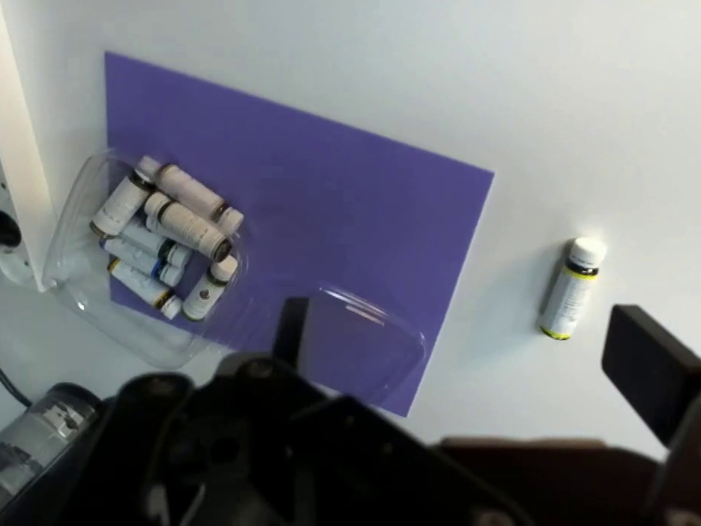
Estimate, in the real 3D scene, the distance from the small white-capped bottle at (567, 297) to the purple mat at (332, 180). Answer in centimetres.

about 20.0 centimetres

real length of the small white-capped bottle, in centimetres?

about 8.1 centimetres

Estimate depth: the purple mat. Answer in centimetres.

about 44.2 centimetres

